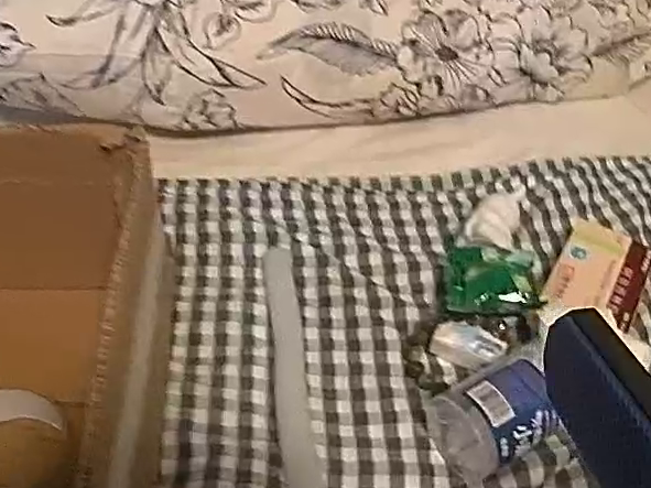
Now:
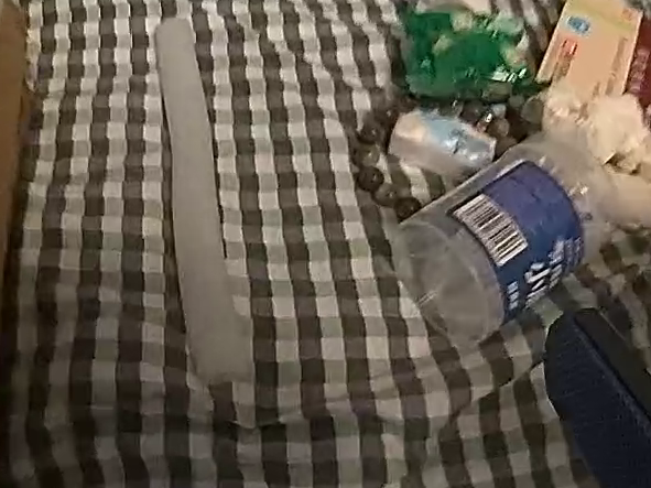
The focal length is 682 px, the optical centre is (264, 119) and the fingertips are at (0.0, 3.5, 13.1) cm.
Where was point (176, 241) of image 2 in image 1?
[276, 406]
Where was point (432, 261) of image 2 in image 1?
[453, 426]
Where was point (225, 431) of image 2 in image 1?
out of view
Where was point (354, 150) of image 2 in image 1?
[404, 349]
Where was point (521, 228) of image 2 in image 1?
[511, 403]
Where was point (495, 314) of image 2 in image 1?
[492, 461]
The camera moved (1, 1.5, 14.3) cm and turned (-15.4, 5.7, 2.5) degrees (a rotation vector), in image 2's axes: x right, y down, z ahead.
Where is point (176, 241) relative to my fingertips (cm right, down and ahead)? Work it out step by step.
In image 1: (276, 406)
Lens distortion: too large to triangulate
Depth by eye ≈ 30.2 cm
Right of the camera = (x - centre x) × depth / focal length = (176 - 264) × 30.2 / 682 = -3.9 cm
Down from the camera = (y - centre y) × depth / focal length = (241 - 119) × 30.2 / 682 = 5.4 cm
From the fingertips = (right, down, depth) - fingertips = (-3.9, 5.4, 30.2) - (0.0, 3.5, 13.1) = (-3.9, 1.9, 17.1) cm
Between the fingers? no
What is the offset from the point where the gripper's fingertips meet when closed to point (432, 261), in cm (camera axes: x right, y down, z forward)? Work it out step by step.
In image 1: (453, 426)
Lens distortion: too large to triangulate
Depth by eye ≈ 27.5 cm
Right of the camera ≈ 7.0 cm
Down from the camera ≈ 6.0 cm
From the fingertips = (right, down, depth) - fingertips = (7.0, 6.0, 27.5) - (0.0, 3.5, 13.1) = (7.0, 2.5, 14.4) cm
Between the fingers? no
